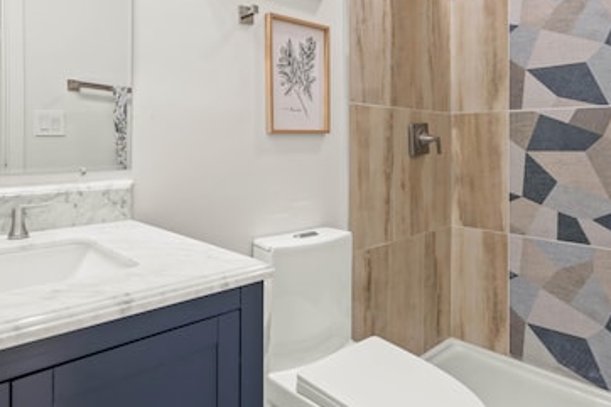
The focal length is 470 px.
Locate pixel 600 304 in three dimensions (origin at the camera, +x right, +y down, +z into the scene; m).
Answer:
(1.16, 0.39, 2.01)

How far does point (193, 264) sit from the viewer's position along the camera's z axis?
2.70 feet

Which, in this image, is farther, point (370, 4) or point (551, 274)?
point (551, 274)

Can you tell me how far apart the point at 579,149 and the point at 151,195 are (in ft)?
5.59

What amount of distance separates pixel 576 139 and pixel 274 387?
1550mm

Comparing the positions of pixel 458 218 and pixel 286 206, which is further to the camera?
pixel 458 218

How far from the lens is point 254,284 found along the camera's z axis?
83 centimetres

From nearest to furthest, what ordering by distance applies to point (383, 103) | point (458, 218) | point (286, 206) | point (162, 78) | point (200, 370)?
point (200, 370), point (162, 78), point (286, 206), point (383, 103), point (458, 218)

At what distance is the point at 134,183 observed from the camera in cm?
122

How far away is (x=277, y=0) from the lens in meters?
1.50

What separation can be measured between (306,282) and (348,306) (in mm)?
225

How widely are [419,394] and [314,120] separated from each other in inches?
35.1

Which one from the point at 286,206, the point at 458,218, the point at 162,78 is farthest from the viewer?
the point at 458,218

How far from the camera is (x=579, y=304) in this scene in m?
2.06

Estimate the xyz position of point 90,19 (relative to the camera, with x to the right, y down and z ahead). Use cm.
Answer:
(-55, -47, 113)

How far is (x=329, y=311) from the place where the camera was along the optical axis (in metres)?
1.54

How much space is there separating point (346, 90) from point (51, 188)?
1.07m

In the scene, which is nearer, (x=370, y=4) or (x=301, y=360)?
(x=301, y=360)

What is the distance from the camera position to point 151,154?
1.25 m

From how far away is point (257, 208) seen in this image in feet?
4.97

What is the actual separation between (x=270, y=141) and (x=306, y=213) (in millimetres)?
293

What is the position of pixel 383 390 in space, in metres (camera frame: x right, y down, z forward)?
(0.19, 0.47, 1.27)

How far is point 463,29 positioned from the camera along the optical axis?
224 cm
